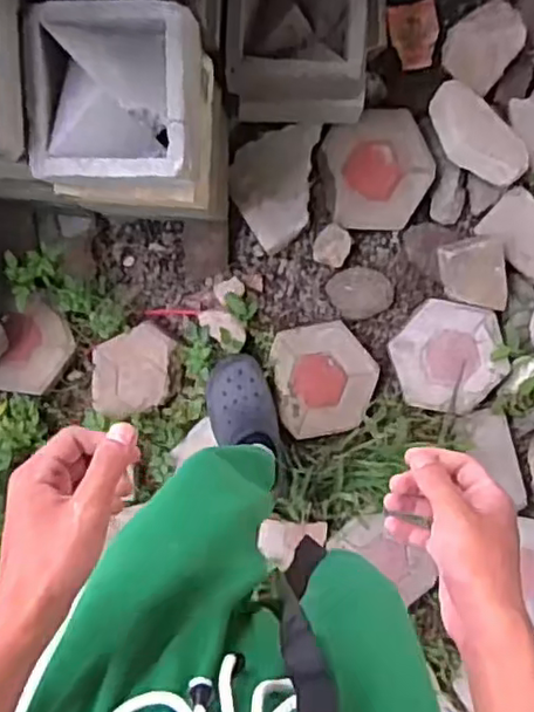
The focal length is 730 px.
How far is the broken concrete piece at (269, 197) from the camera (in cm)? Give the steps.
Edges: (287, 125), (269, 254)
Real size: about 23.0 cm
Apparent size = sqrt((287 - 269)^2 + (254 - 125)^2) = 130 px
Depth = focal length * real size / apparent size = 730 * 23.0 / 130 = 129.2 cm
